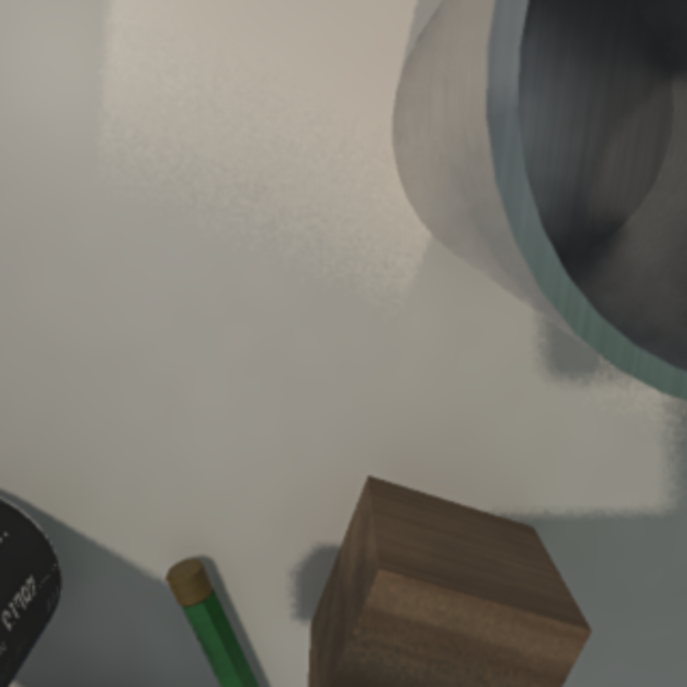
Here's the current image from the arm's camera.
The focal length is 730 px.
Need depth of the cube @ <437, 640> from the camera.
15.5 centimetres

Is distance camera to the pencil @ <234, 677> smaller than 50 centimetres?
yes

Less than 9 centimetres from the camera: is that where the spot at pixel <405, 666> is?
no

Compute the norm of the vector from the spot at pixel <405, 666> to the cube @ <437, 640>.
1.0 centimetres

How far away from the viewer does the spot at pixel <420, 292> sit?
18.9 centimetres

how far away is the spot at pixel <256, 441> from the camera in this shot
19.7 centimetres

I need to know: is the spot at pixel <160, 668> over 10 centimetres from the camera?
yes

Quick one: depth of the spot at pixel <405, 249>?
18.7 centimetres

